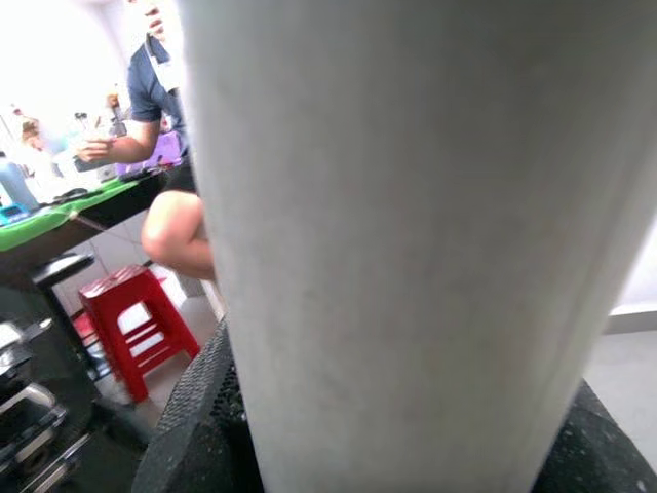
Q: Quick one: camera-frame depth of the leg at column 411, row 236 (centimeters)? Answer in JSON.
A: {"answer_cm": 4}
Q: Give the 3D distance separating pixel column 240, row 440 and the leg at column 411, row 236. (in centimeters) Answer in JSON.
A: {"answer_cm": 4}
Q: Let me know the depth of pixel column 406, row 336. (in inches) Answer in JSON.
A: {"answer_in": 2}
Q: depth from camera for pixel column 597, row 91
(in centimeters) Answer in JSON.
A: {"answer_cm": 4}
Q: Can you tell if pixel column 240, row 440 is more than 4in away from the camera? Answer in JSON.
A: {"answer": false}
